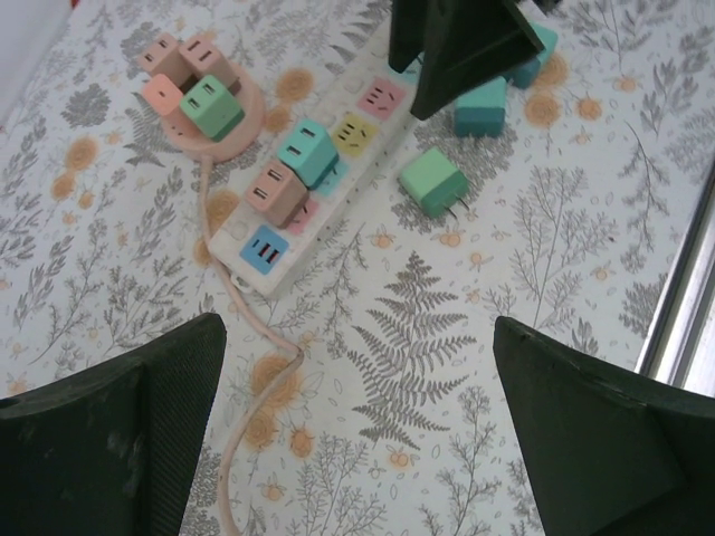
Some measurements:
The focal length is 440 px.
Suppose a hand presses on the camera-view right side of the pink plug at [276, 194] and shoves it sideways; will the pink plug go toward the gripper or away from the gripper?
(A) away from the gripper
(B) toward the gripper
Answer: A
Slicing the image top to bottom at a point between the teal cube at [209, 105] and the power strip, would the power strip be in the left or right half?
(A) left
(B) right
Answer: B
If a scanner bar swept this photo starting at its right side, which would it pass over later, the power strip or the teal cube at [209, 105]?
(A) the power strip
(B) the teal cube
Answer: B
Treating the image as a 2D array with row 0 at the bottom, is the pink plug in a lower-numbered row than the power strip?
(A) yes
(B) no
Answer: A
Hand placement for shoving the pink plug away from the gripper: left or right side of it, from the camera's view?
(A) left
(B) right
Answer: B
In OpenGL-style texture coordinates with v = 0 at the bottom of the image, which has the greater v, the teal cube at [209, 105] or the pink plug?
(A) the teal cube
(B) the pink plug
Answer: A
